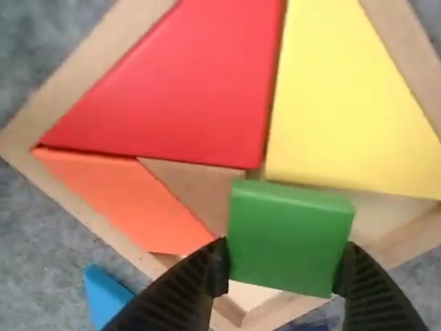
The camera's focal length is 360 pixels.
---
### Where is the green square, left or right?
right

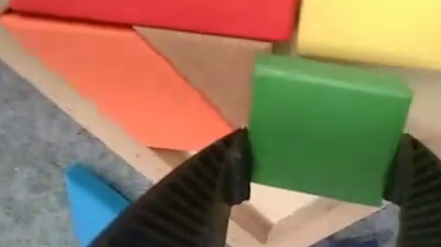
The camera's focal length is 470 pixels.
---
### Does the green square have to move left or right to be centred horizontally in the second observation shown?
left

